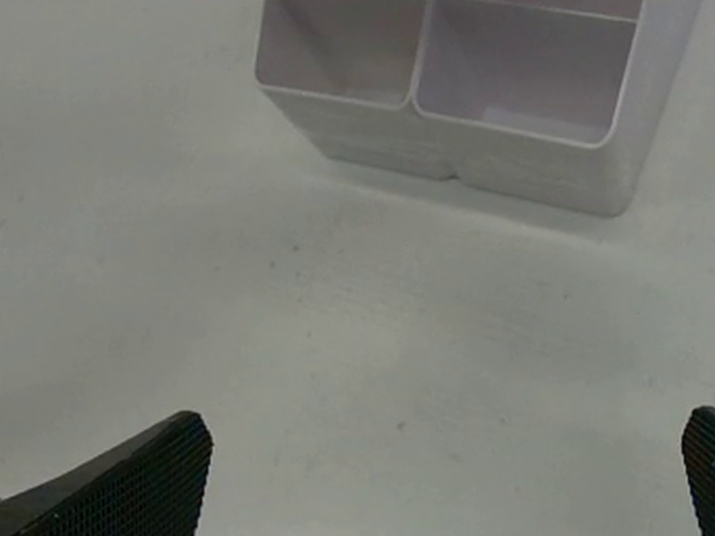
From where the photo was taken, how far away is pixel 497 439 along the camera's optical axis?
1.214 feet

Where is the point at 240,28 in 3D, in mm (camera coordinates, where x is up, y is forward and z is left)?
(153, 547, 73)

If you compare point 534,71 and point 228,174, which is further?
point 228,174

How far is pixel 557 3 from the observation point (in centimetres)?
40.4

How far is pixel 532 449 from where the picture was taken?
0.361 m

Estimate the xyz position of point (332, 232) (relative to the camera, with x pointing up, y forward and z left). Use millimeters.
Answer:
(19, 455, 13)

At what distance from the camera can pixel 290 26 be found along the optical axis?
1.426 feet

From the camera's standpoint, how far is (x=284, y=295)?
451 mm

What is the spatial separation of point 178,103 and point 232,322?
0.541 ft

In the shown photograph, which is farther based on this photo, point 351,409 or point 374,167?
point 374,167

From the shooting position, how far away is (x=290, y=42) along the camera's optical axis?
0.438 meters

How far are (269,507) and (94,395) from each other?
0.447 ft

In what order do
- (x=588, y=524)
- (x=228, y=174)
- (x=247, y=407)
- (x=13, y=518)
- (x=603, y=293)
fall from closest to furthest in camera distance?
(x=13, y=518)
(x=588, y=524)
(x=603, y=293)
(x=247, y=407)
(x=228, y=174)

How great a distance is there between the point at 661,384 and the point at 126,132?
37.4 centimetres

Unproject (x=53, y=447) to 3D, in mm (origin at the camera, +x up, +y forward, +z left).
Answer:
(-101, 476, 170)

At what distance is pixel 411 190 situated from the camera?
0.444m

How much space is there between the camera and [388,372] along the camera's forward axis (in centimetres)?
40.7

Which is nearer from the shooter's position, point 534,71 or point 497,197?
point 534,71

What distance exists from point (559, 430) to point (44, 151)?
1.310 feet

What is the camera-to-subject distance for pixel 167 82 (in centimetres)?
55.5

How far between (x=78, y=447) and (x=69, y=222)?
14.9 cm

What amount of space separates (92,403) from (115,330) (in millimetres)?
44

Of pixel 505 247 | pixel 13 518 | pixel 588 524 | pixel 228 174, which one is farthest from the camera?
pixel 228 174
